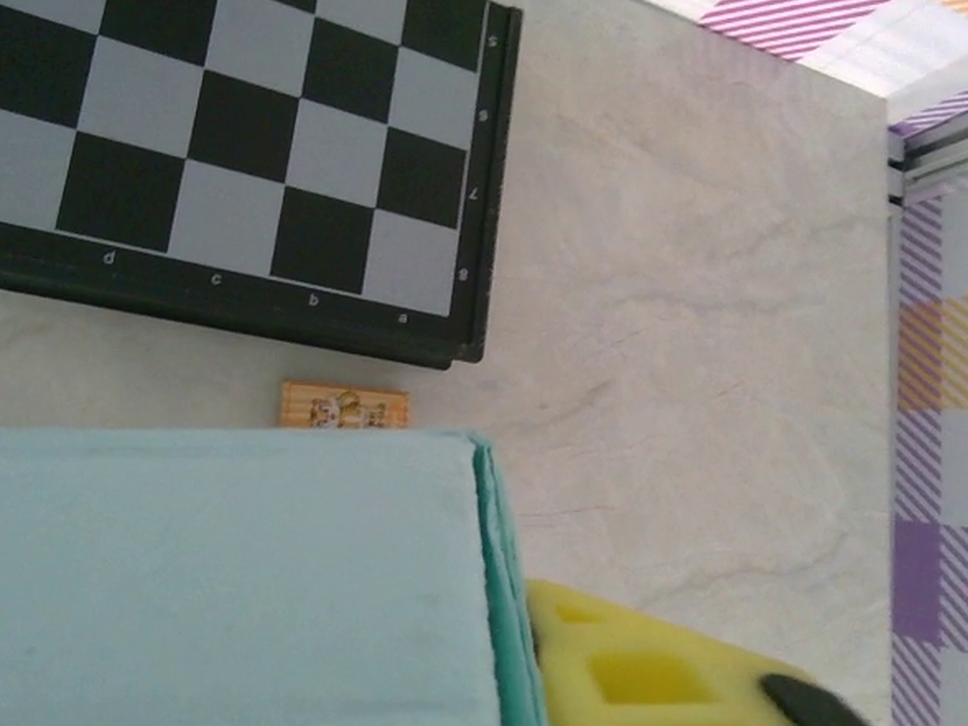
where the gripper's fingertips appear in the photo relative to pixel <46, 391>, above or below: Below
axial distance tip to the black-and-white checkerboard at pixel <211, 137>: 20.8 cm
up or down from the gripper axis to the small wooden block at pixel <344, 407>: Down
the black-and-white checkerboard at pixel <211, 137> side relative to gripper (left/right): Left
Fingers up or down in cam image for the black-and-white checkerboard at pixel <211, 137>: Up
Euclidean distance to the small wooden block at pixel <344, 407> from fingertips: 21.1 cm
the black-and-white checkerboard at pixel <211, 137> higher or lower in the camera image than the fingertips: Higher
